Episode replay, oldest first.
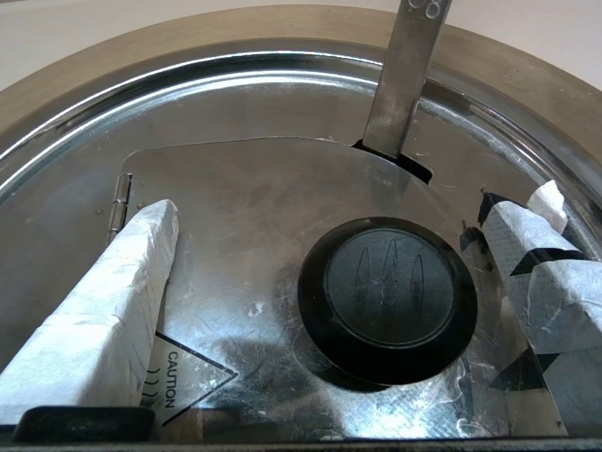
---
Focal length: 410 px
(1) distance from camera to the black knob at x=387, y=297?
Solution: 10.0 centimetres
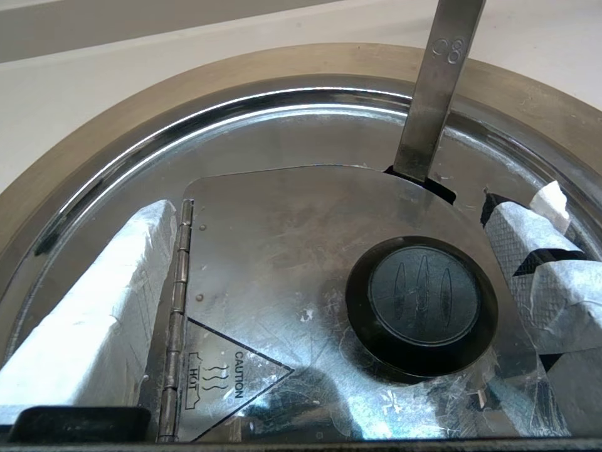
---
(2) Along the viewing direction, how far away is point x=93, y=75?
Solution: 23.3 centimetres
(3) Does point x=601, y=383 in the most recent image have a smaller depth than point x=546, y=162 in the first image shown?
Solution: yes
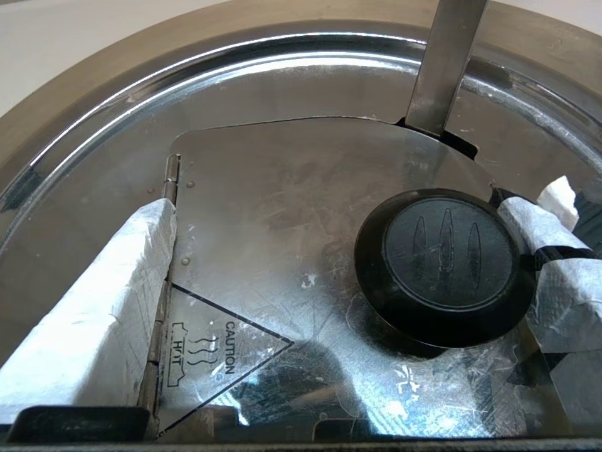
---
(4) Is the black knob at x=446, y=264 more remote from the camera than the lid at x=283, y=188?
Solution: no
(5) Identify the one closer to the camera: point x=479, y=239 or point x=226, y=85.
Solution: point x=479, y=239
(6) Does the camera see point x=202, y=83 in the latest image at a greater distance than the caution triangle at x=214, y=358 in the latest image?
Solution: yes
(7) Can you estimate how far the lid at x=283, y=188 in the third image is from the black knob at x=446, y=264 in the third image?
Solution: 5.9 centimetres
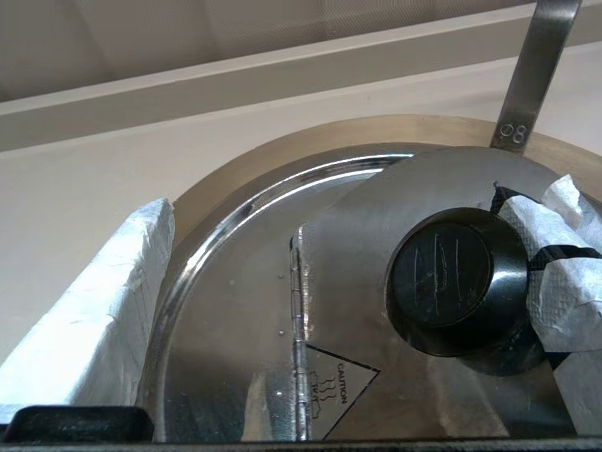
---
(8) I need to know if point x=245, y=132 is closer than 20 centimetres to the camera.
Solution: no
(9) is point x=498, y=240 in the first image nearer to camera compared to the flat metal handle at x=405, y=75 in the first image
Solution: yes
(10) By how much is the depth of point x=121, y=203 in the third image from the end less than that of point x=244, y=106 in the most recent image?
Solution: 11.3 centimetres
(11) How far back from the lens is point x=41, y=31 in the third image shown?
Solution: 21.4 centimetres
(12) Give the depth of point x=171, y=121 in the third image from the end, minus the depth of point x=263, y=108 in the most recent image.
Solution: -9.1 centimetres
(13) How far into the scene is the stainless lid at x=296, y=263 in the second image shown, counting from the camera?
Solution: 15.5 centimetres
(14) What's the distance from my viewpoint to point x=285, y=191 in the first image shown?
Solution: 13.4 centimetres
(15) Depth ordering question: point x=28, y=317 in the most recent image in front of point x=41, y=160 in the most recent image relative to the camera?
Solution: yes
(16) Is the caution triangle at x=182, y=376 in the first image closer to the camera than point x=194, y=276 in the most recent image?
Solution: yes
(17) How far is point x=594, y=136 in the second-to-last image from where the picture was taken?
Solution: 13.9 centimetres
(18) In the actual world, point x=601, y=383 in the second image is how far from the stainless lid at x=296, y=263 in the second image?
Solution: 10.1 centimetres
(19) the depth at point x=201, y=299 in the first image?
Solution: 11.5 centimetres
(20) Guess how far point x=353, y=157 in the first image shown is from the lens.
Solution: 14.8 centimetres
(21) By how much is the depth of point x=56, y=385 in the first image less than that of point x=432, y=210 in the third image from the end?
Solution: 9.8 centimetres
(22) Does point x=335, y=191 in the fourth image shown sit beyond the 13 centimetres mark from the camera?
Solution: yes
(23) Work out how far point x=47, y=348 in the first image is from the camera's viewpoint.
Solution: 7.0 centimetres
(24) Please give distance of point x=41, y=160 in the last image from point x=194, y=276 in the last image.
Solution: 18.1 centimetres
